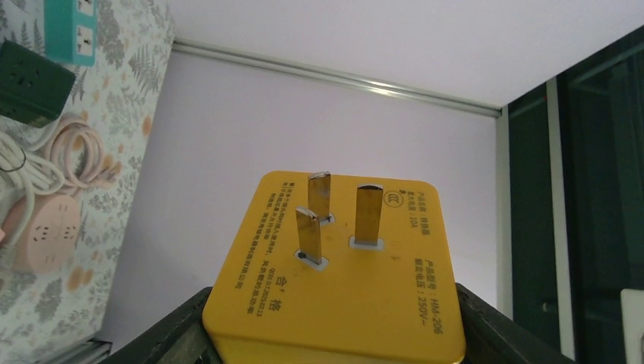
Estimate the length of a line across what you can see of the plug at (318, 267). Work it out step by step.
Actual span ≈ 5.9 cm
Opposite edges: (222, 267), (452, 267)
Apparent span = 452 − 222 = 230 px
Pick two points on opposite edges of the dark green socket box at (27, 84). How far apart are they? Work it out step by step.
Actual span ≈ 6.8 cm
Opposite edges: (13, 119), (40, 56)
Apparent span = √((40 − 13)² + (119 − 56)²) = 69 px
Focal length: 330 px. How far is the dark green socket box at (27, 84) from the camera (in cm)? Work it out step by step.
Depth = focal length × actual span / apparent span = 330 × 6.8 / 69 = 32.5 cm
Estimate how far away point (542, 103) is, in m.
2.23
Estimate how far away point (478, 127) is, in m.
0.98
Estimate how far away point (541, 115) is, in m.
2.24
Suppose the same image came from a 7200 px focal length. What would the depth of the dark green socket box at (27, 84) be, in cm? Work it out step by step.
Depth = focal length × actual span / apparent span = 7200 × 6.8 / 69 = 709.6 cm
